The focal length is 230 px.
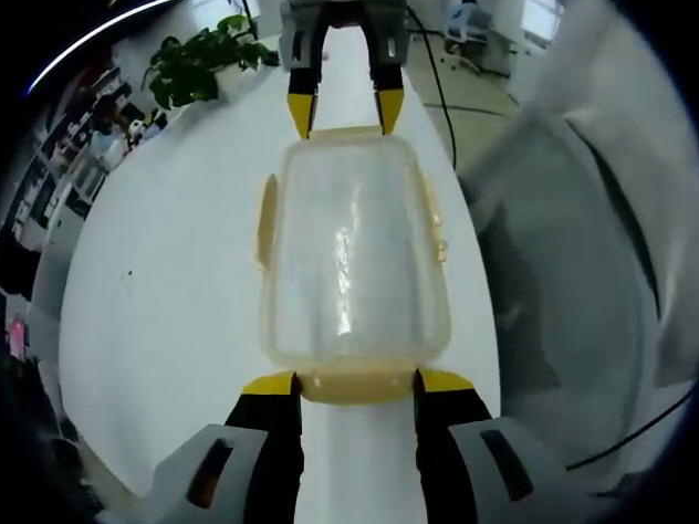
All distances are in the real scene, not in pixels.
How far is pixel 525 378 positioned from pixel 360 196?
0.29m

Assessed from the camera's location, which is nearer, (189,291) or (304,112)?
(304,112)

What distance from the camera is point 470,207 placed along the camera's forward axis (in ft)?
1.01

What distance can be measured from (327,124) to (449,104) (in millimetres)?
1945

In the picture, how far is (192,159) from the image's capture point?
411 mm

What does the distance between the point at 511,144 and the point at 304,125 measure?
25.7 cm

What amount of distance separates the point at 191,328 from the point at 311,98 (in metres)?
0.30

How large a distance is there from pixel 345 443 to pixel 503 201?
35.1cm

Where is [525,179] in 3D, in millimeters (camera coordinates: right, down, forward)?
(220, -104, 220)

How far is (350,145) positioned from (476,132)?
6.176 feet

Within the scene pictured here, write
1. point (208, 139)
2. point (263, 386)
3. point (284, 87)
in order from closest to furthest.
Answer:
point (263, 386) < point (208, 139) < point (284, 87)

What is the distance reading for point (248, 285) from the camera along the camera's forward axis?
27.5cm

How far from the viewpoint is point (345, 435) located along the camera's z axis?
0.648 ft

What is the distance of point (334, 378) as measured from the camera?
111 millimetres

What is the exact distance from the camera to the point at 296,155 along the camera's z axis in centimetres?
19.0

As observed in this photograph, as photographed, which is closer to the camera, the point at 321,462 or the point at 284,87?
the point at 321,462

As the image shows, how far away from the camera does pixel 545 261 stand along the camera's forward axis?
0.20m

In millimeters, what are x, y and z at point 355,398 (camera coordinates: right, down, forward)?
(3, 74, 112)

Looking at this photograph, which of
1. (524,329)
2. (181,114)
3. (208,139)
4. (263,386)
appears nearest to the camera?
(263,386)

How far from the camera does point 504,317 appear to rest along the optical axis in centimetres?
24.9

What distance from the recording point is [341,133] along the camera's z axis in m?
0.18

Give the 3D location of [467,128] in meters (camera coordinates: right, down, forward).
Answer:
(0.937, -1.073, 1.490)

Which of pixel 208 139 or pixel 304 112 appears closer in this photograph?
pixel 304 112
